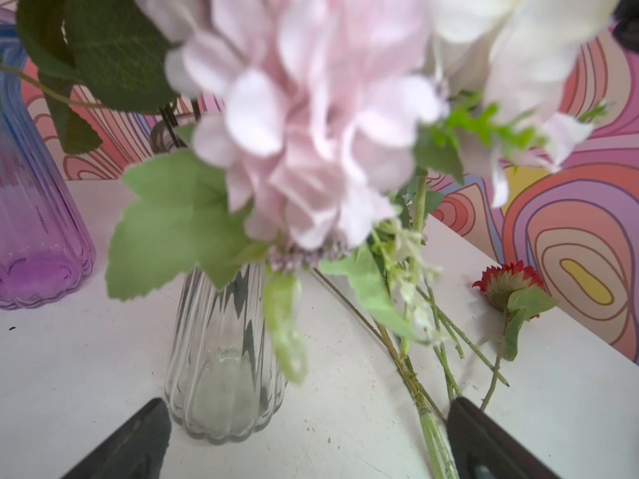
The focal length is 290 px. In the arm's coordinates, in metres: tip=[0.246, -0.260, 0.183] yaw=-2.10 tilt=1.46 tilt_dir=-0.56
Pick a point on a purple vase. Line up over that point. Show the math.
Purple vase: pixel (6, 223)
Spot straight below the gripper: (305, 418)
Offset right in the image ≈ -0.232 m
Offset up in the image ≈ 0.162 m
Image right, in the arm's axes = (cos(yaw), sin(yaw)) = (cos(-2.10), sin(-2.10)) = (-0.505, -0.863)
Image up, in the arm's axes = (-sin(yaw), cos(yaw)) = (0.863, -0.505)
Move = offset right · image right + offset up · image up = -0.232 · (-0.505, -0.863) + 0.162 · (0.863, -0.505) = (0.257, 0.118) m
Goal = tip + move = (0.246, -0.260) + (0.257, 0.118) = (0.503, -0.142) m
Length of the move = √(0.257² + 0.118²) = 0.283 m
Already lined up (within 0.02 m)? 0.283 ≥ 0.02, so no
